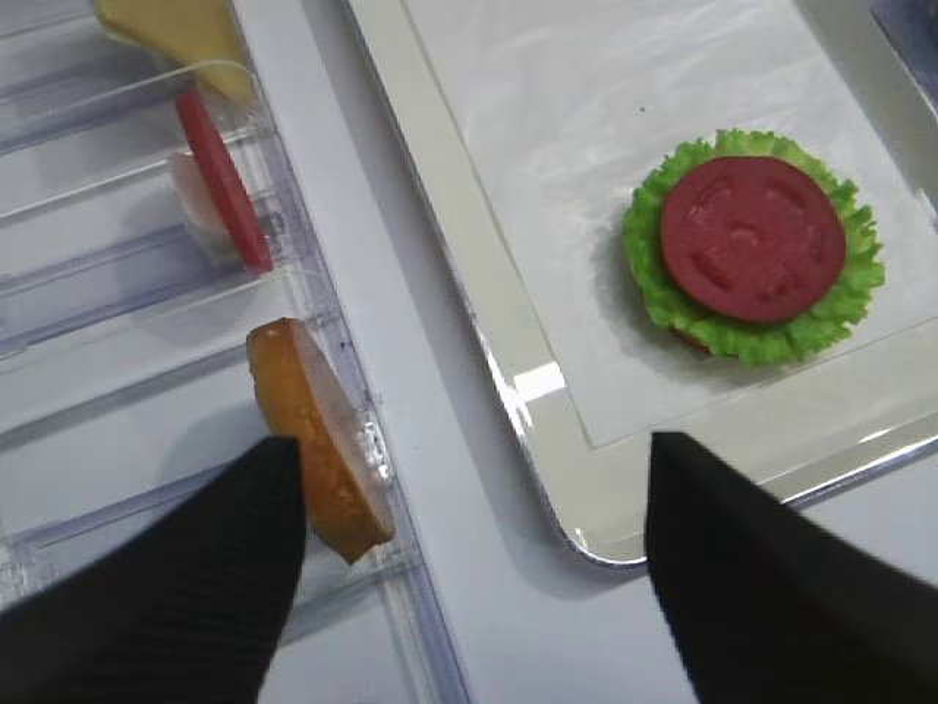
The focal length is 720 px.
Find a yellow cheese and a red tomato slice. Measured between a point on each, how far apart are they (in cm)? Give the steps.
Yellow cheese: at (186, 30), depth ≈ 33.4 cm
Red tomato slice: at (754, 241), depth ≈ 32.8 cm
Gap across the image ≈ 27.8 cm
Depth gap = 33.4 - 32.8 = 0.6 cm
Straight-line distance = √(gap across the image² + depth gap²) = √(27.8² + 0.6²) = 27.8 cm
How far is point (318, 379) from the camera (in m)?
0.261
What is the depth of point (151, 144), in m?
0.375
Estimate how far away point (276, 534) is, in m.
0.104
